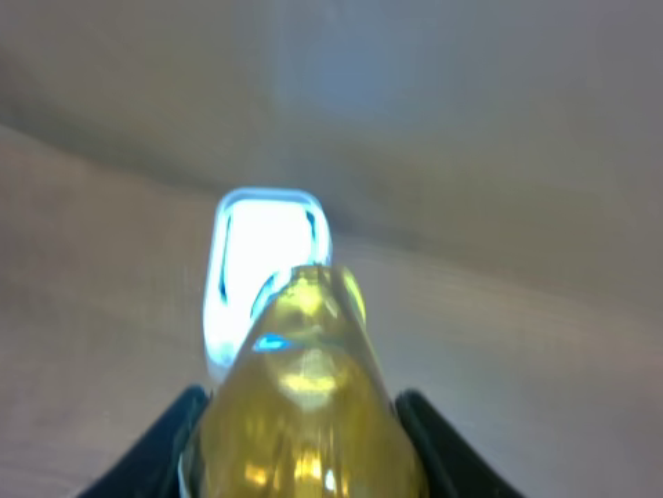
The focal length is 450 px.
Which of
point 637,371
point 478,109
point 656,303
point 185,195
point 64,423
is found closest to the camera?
point 478,109

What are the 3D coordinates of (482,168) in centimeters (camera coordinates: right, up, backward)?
(11.2, 6.0, -33.4)

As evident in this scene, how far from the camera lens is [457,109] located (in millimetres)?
307

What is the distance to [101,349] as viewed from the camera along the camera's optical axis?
1.240ft

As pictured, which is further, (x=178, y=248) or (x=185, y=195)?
(x=185, y=195)

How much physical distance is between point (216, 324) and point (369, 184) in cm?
17.4

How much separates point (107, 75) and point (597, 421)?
1.733 feet

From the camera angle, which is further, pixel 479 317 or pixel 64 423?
pixel 479 317

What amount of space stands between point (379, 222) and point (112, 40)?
0.940 feet

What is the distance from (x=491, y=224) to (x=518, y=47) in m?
0.149

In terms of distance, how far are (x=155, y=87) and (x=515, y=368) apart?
407 millimetres

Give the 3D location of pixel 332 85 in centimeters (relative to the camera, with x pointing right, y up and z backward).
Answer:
(0.0, 12.1, -32.9)

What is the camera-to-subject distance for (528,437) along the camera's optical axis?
1.168 feet

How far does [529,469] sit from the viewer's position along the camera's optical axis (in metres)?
0.341

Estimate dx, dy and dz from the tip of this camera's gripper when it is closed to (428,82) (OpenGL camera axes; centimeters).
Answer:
(6.8, 14.6, -20.5)

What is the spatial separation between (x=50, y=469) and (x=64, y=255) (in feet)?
0.670

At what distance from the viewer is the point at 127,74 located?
404 millimetres

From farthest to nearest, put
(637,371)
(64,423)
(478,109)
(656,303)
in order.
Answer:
(637,371) → (656,303) → (64,423) → (478,109)

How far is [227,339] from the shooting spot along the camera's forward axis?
12.83 inches

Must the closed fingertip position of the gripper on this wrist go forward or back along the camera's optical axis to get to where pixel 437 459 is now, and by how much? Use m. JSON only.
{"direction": "back", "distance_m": 0.023}

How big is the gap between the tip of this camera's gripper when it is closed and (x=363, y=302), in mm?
331

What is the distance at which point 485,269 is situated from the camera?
41.6 cm

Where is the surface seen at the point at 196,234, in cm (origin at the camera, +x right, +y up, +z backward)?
(-14.1, 1.5, -46.3)

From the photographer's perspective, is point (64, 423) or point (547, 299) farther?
point (547, 299)

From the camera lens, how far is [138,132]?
0.461 m

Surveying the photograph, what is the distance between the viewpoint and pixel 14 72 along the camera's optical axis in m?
0.472

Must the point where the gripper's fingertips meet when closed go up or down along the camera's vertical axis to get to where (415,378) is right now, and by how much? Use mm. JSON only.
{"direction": "down", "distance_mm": 75}
